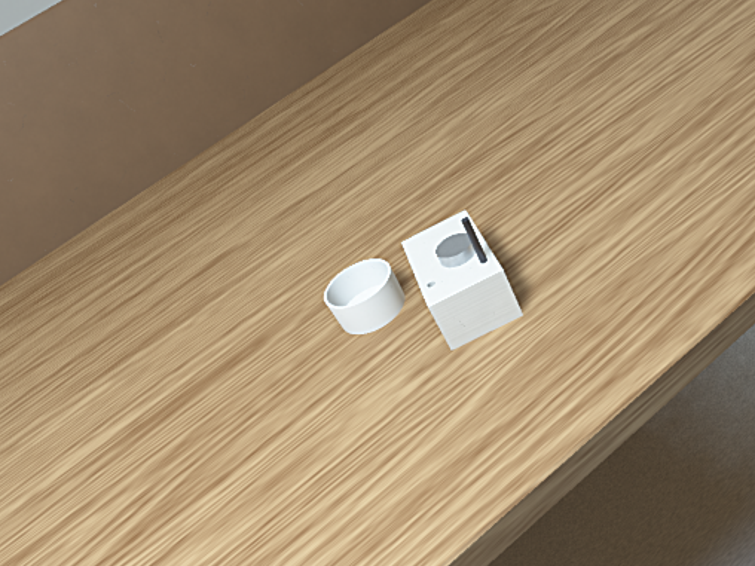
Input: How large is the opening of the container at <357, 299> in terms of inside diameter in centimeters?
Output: 6.4cm
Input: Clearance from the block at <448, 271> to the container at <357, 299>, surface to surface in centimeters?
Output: 2.0cm
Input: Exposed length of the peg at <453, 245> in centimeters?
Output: 1.0cm
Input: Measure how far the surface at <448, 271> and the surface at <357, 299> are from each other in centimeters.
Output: 14.1cm
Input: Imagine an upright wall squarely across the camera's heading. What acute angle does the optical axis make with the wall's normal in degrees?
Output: 31 degrees
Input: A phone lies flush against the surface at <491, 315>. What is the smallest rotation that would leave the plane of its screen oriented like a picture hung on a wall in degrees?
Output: 0 degrees
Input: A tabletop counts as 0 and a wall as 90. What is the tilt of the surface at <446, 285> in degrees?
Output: 0 degrees
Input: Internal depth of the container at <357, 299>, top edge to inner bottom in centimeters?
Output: 3.0cm
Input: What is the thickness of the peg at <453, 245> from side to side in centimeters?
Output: 3.2cm
